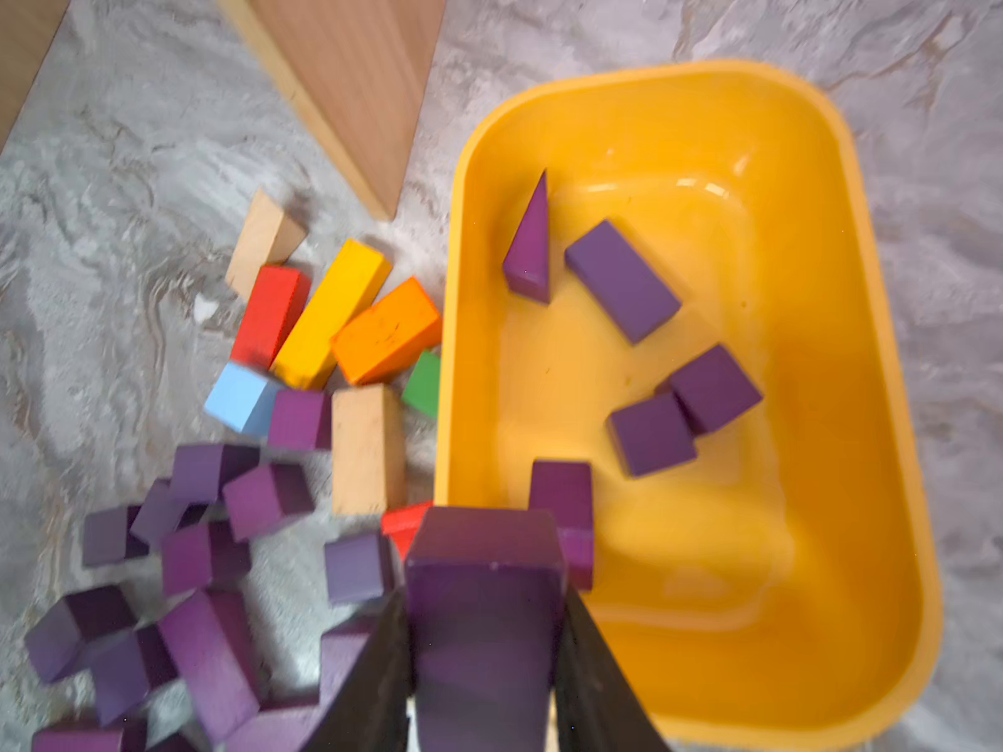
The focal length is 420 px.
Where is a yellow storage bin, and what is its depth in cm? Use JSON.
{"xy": [763, 601], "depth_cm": 18.6}
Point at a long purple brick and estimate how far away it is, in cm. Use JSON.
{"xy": [625, 286], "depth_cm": 21.8}
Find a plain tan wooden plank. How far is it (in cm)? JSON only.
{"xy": [346, 53], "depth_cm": 20.6}
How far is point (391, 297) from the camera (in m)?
0.232
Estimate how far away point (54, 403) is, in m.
0.298
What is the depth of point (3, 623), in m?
0.266
